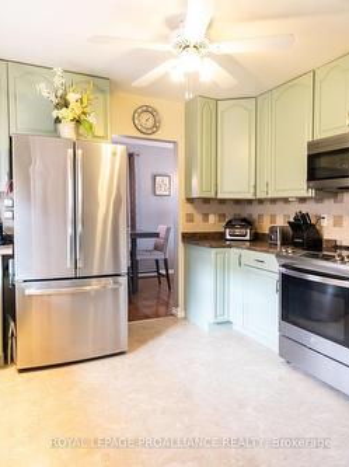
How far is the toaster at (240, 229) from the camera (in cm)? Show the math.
Endpoints: (223, 229), (254, 229)
Physical size ~ 31.9 cm
Apparent size = 254 - 223 = 31 px
Focal length ~ 370 px
Depth = focal length * physical size / apparent size = 370 * 31.9 / 31 = 380.7 cm
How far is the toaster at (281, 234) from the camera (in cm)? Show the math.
Endpoints: (267, 235), (291, 235)
Physical size ~ 22.9 cm
Apparent size = 291 - 267 = 24 px
Depth = focal length * physical size / apparent size = 370 * 22.9 / 24 = 353.0 cm
